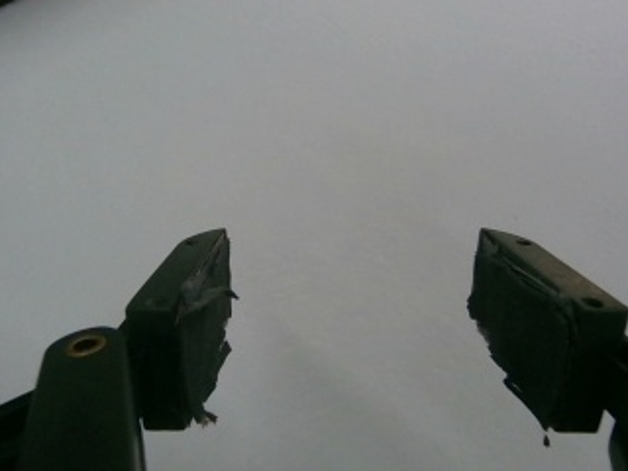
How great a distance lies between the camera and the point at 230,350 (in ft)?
0.584

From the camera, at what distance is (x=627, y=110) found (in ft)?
0.810

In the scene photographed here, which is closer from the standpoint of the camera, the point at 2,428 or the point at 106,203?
the point at 2,428

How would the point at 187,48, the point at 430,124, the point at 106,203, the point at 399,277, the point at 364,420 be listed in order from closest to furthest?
1. the point at 364,420
2. the point at 399,277
3. the point at 106,203
4. the point at 430,124
5. the point at 187,48

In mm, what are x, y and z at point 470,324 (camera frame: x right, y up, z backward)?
(68, -39, -184)

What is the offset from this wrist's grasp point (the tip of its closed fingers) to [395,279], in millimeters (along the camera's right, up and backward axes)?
(28, -14, -82)

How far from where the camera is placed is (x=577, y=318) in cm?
6.7

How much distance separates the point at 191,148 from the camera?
234 millimetres

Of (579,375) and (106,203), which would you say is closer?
(579,375)

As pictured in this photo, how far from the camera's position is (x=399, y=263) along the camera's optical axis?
7.81 inches

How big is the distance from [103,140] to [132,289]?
0.096m

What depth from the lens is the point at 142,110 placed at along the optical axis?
0.815ft

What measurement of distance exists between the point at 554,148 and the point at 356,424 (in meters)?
0.181

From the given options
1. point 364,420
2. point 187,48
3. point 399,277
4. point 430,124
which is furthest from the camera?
point 187,48

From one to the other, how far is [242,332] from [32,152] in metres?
0.160

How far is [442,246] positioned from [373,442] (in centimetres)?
9.3

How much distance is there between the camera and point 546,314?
0.074 meters

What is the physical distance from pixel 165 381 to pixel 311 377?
11.1 cm

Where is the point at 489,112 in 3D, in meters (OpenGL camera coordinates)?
(0.102, 0.071, -0.246)

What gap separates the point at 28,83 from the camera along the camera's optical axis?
26.0cm

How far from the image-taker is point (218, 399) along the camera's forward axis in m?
0.169

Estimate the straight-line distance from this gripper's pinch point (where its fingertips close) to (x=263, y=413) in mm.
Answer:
88

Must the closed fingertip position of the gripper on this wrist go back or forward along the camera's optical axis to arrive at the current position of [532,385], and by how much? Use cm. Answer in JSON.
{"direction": "back", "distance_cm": 3.4}

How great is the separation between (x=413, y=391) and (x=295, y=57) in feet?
0.682

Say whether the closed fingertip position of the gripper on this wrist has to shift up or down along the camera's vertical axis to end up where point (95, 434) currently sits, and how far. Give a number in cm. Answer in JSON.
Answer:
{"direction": "down", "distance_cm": 1.8}

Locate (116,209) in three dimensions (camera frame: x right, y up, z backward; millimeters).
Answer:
(-99, 13, -215)

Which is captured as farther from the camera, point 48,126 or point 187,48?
point 187,48
